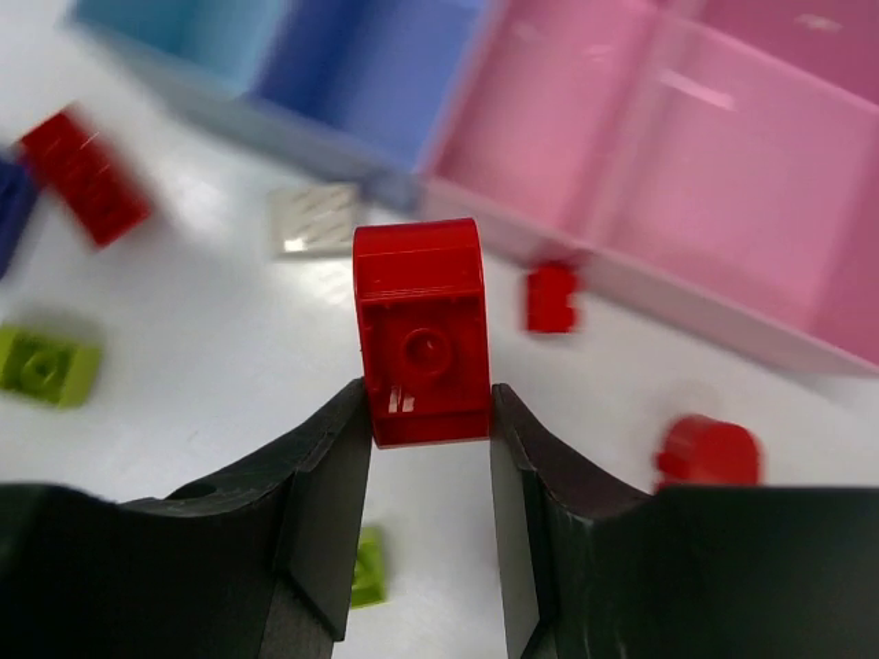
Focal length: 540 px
Query: If a marble started at the pink bins near (714, 206) and rolled straight toward the right edge of the photo, would it cross the photo's centre line?
Result: no
Query: If a cursor that belongs on the long red brick near (83, 172) sat on the held red brick near (419, 330) instead, which way would it be off, right or left?
Result: right
Query: Would the lime brick near (371, 567) take up more of the picture if it were relocated to the held red brick near (419, 330)'s position?
Result: yes
Query: If the camera rolled a full turn around its lens axis, which side of the image would the long red brick near (83, 172) be on, left or right?
Result: left
Query: Turning the photo upside down by flipping it top to bottom, on which side would the pink bins near (714, 206) appear, right or left?
Result: right
